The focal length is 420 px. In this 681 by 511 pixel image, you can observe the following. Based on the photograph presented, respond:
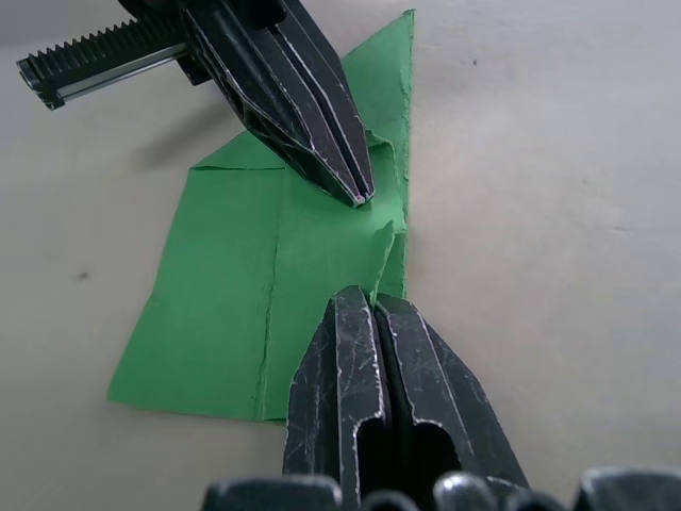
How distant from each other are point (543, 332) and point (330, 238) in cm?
5.7

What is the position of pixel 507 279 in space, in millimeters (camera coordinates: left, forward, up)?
(-39, 98, -6)

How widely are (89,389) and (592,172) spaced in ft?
0.459

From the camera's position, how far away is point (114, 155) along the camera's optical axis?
5.62 inches

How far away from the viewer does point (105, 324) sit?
113mm

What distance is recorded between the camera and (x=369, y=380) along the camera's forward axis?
0.064 m

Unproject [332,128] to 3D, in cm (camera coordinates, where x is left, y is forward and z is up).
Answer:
(0.2, 11.3, 3.4)

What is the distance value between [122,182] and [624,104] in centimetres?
15.2

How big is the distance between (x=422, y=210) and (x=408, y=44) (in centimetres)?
6.7

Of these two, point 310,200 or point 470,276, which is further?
point 310,200

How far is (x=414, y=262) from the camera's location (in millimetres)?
105

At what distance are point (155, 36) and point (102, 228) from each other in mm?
61

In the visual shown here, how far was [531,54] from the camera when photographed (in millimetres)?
128

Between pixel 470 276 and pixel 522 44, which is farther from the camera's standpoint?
pixel 522 44

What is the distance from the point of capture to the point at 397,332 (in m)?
0.078

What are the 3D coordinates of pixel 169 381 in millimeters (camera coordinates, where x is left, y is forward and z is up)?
(43, 103, -32)

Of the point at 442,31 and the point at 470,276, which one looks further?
the point at 442,31

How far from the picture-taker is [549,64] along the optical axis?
4.93 inches

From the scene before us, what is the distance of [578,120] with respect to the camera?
11.4 cm

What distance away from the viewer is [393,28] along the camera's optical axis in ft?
0.482

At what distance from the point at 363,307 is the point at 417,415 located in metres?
0.029
